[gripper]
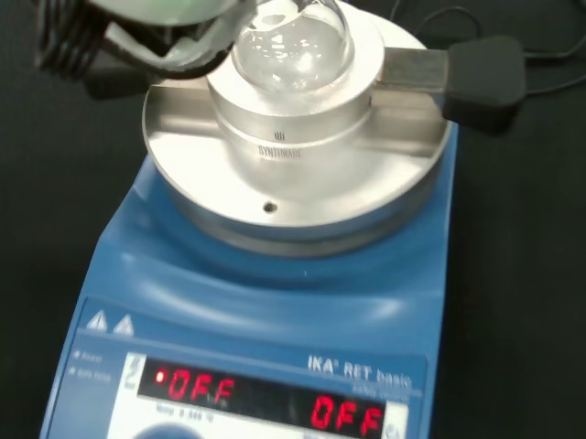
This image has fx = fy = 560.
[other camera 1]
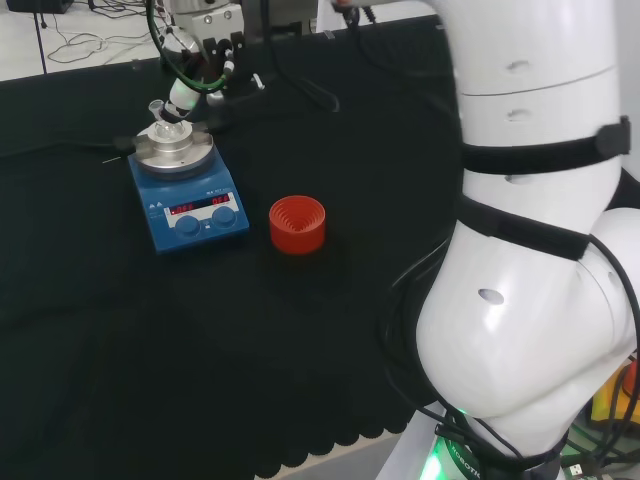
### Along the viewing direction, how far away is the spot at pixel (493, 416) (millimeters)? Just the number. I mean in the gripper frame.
267

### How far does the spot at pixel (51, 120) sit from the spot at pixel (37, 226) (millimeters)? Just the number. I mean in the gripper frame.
84

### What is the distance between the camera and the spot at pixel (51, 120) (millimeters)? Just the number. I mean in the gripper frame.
374

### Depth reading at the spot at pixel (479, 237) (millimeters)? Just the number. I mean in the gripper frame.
320

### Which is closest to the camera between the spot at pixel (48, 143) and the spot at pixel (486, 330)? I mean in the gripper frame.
spot at pixel (486, 330)

